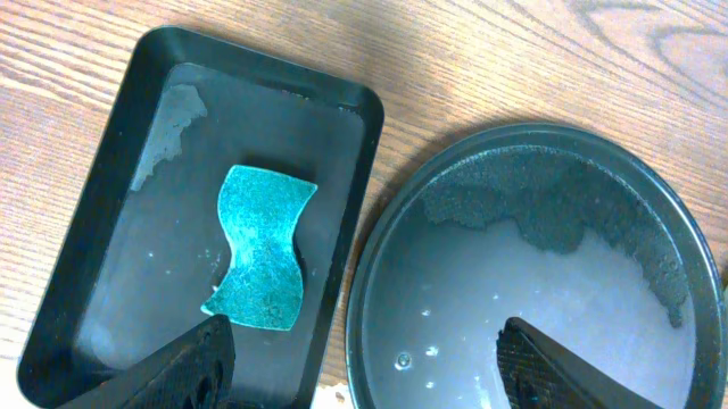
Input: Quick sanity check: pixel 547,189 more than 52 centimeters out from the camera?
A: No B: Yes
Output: A: No
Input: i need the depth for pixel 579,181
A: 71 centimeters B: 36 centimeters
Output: B: 36 centimeters
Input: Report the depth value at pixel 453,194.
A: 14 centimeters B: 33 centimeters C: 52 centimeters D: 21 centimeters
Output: B: 33 centimeters
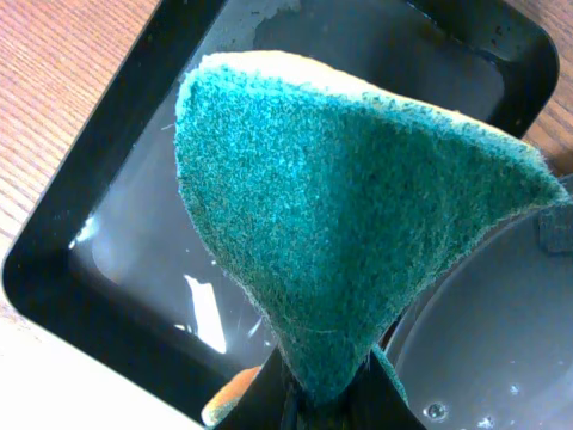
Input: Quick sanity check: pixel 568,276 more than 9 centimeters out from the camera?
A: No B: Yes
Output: B: Yes
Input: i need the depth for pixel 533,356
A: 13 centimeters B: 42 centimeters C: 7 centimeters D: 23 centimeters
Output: D: 23 centimeters
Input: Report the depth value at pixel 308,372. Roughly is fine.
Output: 7 centimeters
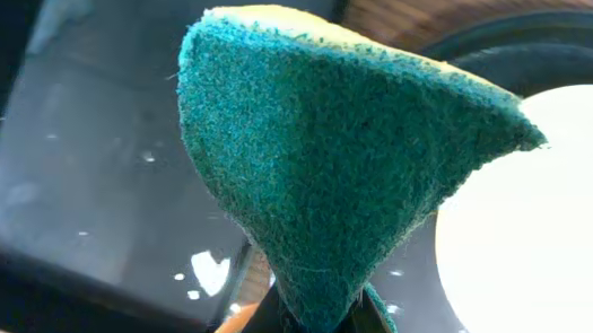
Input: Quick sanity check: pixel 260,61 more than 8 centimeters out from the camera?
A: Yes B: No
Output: B: No
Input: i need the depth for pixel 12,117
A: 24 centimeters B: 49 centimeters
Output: A: 24 centimeters
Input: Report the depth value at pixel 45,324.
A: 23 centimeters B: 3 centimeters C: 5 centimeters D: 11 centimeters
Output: A: 23 centimeters
